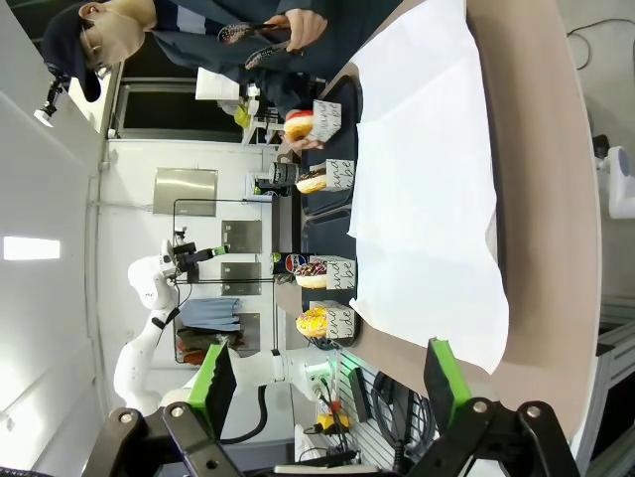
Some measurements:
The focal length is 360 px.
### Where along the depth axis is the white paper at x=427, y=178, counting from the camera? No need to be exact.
41 cm

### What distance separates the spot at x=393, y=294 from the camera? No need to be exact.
48 cm

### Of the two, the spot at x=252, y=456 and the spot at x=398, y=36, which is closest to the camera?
The spot at x=398, y=36

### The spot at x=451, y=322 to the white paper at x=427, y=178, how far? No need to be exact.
17 cm

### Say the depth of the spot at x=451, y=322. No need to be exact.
37 cm

